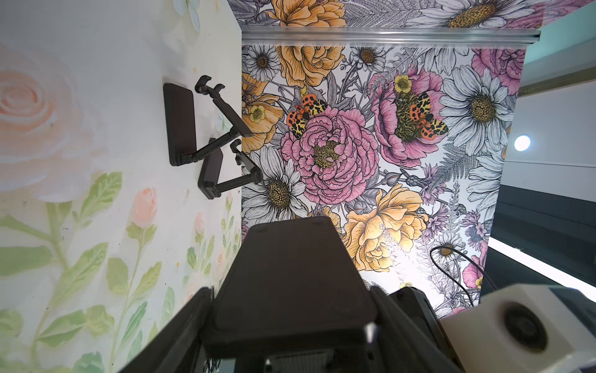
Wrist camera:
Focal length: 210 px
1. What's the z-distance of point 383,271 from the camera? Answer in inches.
32.8 inches
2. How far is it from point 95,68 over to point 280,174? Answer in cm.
60.1 centimeters
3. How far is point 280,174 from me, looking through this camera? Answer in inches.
30.6 inches
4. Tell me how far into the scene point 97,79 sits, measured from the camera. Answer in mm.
203 millimeters
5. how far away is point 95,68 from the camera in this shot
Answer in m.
0.200 meters
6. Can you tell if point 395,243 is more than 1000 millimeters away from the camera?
no
